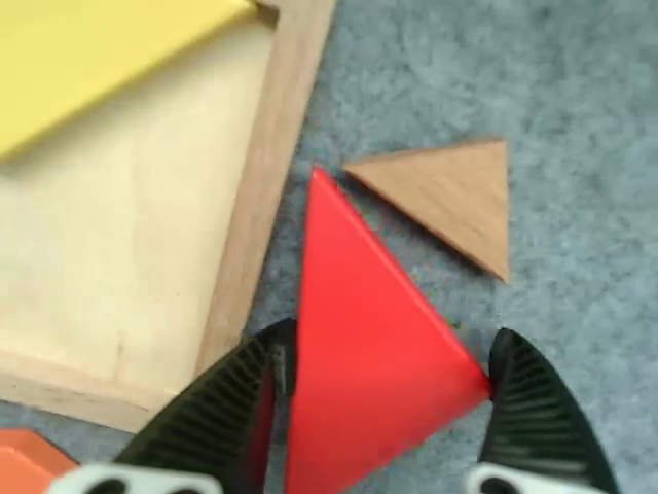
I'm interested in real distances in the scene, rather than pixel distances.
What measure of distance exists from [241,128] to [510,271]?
0.242ft

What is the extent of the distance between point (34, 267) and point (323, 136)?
7.9cm

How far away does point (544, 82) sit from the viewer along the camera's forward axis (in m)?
0.101

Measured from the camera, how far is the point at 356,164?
99 mm

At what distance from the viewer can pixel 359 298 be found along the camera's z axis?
0.106 metres

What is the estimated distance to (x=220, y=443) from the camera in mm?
82

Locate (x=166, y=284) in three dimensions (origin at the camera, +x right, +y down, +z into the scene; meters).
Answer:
(-0.044, 0.009, 0.118)

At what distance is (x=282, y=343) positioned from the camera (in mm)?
109

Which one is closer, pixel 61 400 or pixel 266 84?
pixel 266 84

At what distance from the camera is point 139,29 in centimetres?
8.9

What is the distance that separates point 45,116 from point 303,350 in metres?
0.074

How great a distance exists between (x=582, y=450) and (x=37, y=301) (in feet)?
0.419

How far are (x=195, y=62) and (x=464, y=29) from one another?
5.7 centimetres

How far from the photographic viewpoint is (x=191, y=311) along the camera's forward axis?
4.71 inches

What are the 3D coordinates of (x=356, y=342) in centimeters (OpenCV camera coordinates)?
(0.4, 2.2, 10.9)

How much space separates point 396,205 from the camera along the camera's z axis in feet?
0.339

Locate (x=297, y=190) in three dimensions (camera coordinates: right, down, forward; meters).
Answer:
(-0.010, -0.014, 0.111)

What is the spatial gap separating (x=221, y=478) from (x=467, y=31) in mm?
97

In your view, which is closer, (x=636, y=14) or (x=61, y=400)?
(x=636, y=14)

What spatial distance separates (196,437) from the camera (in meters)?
0.082
